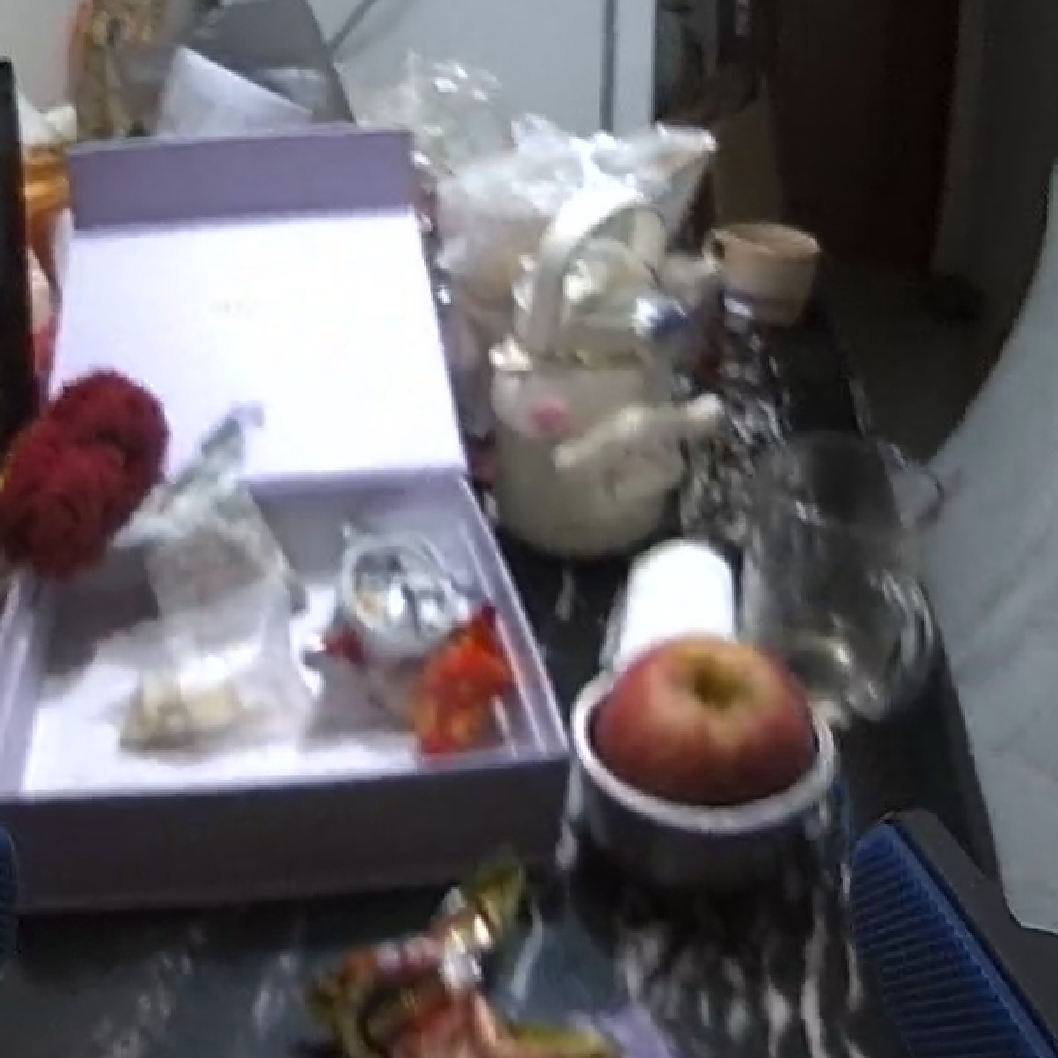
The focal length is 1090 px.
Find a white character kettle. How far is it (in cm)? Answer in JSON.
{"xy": [590, 418], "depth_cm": 54.1}
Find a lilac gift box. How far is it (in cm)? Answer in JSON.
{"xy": [238, 266], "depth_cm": 64.6}
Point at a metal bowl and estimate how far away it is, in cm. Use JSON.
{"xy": [678, 845], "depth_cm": 35.8}
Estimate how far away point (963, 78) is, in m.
3.377
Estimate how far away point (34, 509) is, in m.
0.463
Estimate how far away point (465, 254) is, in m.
0.652
